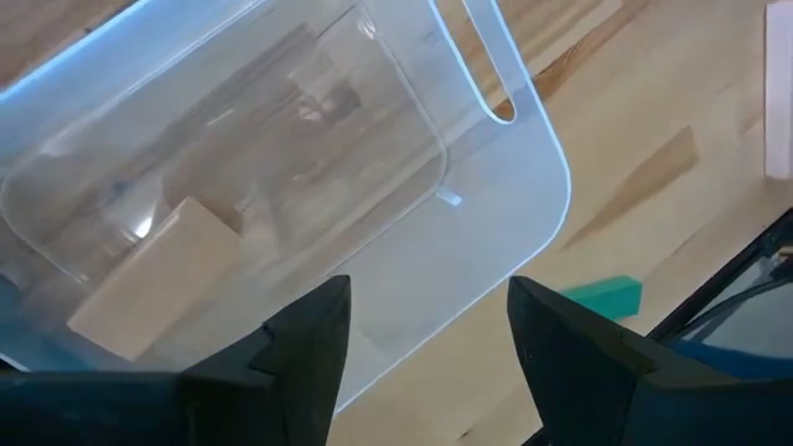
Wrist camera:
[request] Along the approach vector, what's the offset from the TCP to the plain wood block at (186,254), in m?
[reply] Roughly 0.051 m.
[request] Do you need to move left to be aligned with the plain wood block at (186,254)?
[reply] yes
